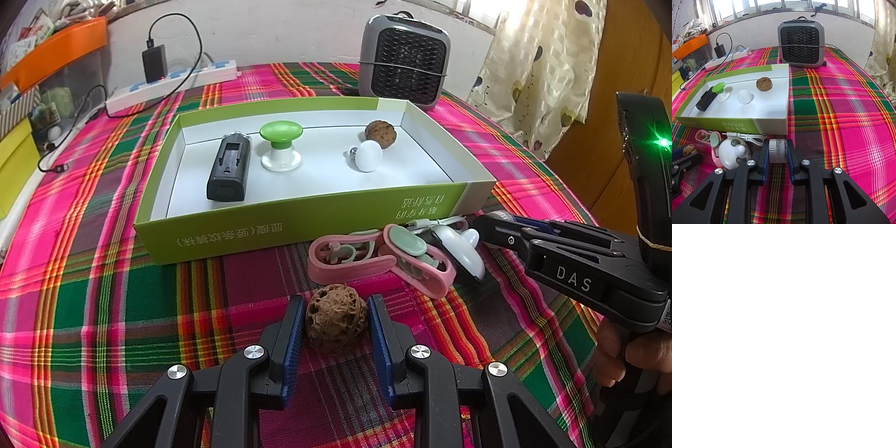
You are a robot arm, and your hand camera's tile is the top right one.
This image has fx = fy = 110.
the green box @ (736, 125)-to-pixel (807, 119) depth gap:
3 cm
the bench @ (855, 120)-to-pixel (709, 39) depth gap:
31 cm
pixel (825, 77)-to-pixel (741, 48) depth gap:
24 cm
pixel (794, 153)-to-pixel (798, 82) depth gap:
13 cm
point-to-point distance the green box @ (736, 125)–the bench @ (855, 120):
18 cm
pixel (705, 90) z distance from camera:
24 cm
